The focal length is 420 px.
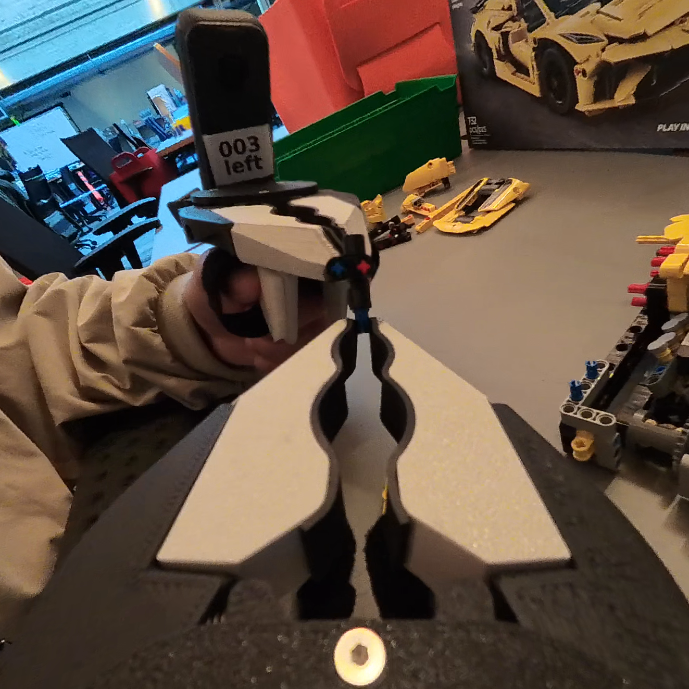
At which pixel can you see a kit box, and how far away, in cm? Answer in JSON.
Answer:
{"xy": [625, 19], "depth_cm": 38.7}

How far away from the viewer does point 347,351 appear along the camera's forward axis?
0.123 metres

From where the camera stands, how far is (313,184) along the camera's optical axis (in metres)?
0.247

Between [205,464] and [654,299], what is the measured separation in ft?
0.745

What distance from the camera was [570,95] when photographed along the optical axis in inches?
18.34

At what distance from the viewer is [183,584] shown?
0.199 feet

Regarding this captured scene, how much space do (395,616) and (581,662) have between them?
0.503 ft

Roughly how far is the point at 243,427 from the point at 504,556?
0.056m

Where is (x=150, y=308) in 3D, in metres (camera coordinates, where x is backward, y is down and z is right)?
(-0.339, -0.027, -0.149)

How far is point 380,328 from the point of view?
12.7 cm

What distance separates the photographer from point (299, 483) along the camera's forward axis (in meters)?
0.076

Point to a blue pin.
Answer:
[361, 317]

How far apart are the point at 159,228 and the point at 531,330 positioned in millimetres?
1049

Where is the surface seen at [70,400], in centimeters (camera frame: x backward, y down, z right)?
(-32.7, 4.4, -20.4)

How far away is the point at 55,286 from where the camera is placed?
15.79 inches

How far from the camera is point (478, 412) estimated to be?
0.091 metres
